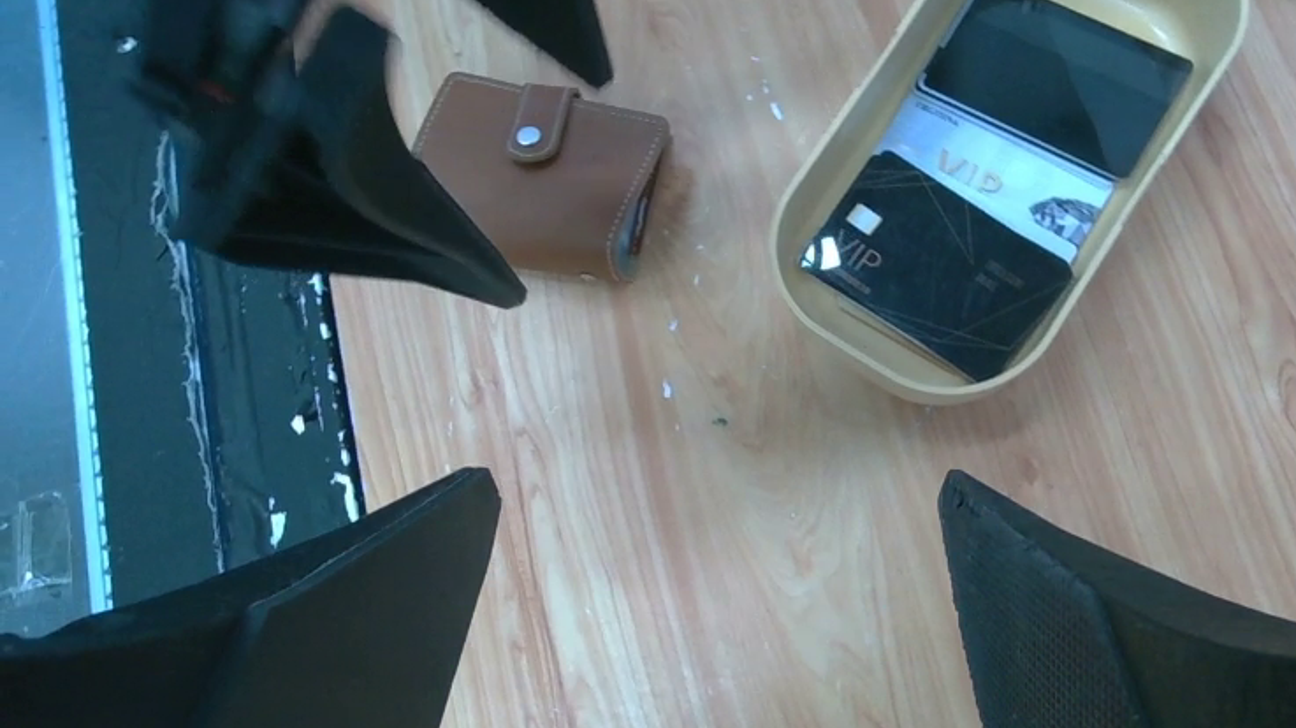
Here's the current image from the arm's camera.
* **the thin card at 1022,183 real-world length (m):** 0.085
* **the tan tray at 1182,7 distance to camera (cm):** 27.9
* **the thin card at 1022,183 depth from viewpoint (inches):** 11.3
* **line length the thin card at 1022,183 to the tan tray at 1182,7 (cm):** 8.6
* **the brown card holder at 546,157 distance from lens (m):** 0.298
